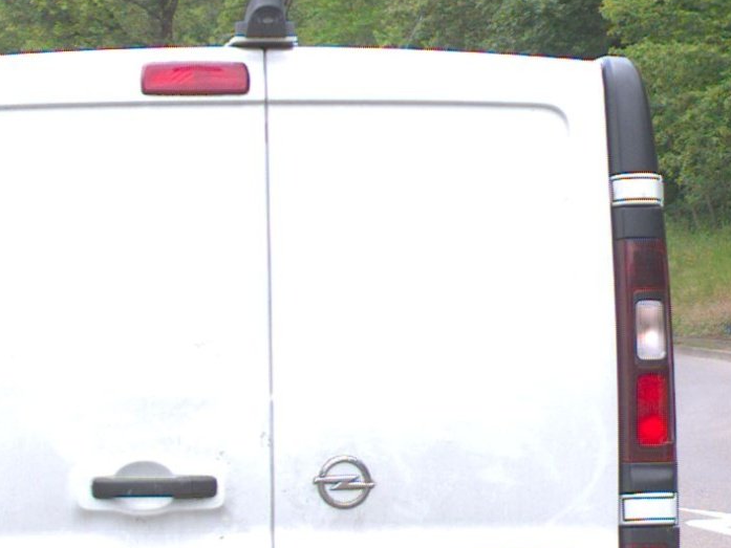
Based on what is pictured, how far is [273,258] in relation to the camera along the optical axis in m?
7.45

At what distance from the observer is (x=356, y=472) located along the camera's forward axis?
7435 mm

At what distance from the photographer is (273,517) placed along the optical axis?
7.42 metres

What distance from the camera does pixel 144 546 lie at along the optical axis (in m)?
7.42

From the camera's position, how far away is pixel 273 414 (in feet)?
24.5

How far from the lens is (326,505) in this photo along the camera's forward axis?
24.4 ft

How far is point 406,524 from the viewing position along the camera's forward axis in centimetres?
744

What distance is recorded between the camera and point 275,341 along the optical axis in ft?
24.4
